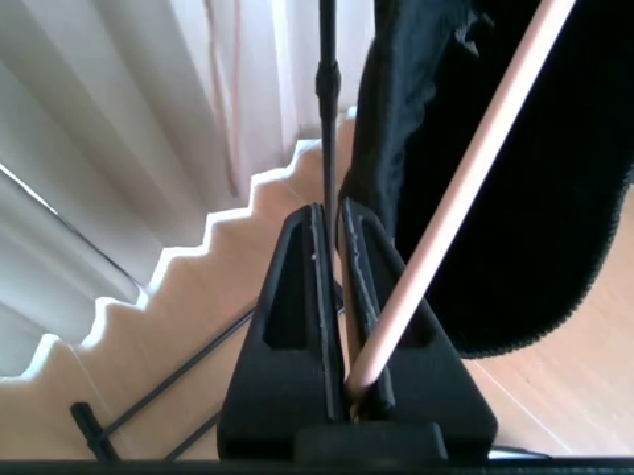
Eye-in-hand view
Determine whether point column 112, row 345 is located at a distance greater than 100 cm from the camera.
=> yes
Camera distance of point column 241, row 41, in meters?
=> Roughly 1.065 m.
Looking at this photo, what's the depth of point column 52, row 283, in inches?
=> Approximately 43.7 in.
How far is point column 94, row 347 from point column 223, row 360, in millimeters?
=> Just about 413 mm.
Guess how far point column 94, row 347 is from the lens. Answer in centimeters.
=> It's about 129.3 cm away.
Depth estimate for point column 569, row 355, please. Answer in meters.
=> I'd estimate 1.223 m.
